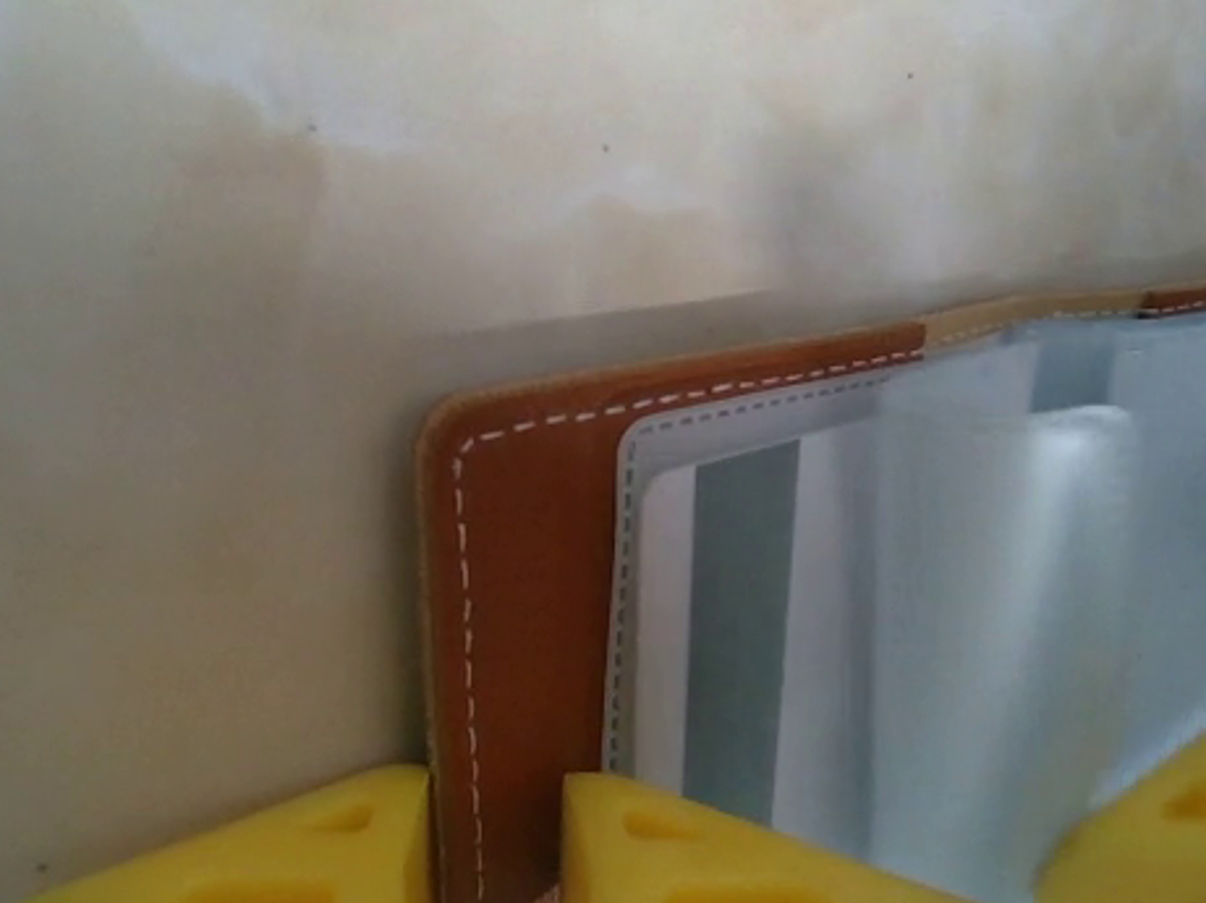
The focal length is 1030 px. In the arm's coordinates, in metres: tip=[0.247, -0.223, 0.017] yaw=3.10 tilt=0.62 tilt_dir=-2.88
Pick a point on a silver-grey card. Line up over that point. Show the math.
Silver-grey card: at (733, 645)
Where the gripper would land: (501, 819)
Gap right in the picture ≈ 0.025 m
Gap up in the picture ≈ 0.012 m
Picture right, in the arm's axes = (cos(yaw), sin(yaw)) = (cos(3.10), sin(3.10)) = (-0.999, 0.042)
Picture up, in the arm's axes = (-sin(yaw), cos(yaw)) = (-0.042, -0.999)
Move = gap right · picture right + gap up · picture up = 0.025 · (-0.999, 0.042) + 0.012 · (-0.042, -0.999) = (-0.025, -0.011) m
Goal = tip + move = (0.247, -0.223) + (-0.025, -0.011) = (0.222, -0.234) m
Length of the move = √((-0.025)² + (-0.011)²) = 0.027 m
Lined up already (within 0.02 m)? 0.027 ≥ 0.02, so no
